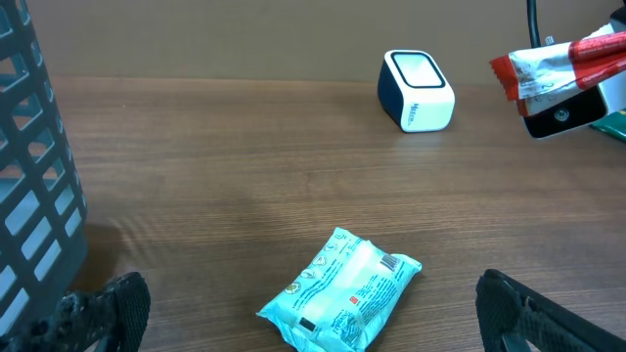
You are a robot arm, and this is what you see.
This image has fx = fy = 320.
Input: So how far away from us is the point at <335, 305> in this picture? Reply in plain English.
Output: Depth: 0.219 m.
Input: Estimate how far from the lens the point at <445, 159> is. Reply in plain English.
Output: The depth is 0.440 m.
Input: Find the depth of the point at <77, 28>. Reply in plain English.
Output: Around 0.494 m.
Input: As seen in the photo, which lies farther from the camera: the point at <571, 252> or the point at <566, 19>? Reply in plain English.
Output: The point at <566, 19> is farther.
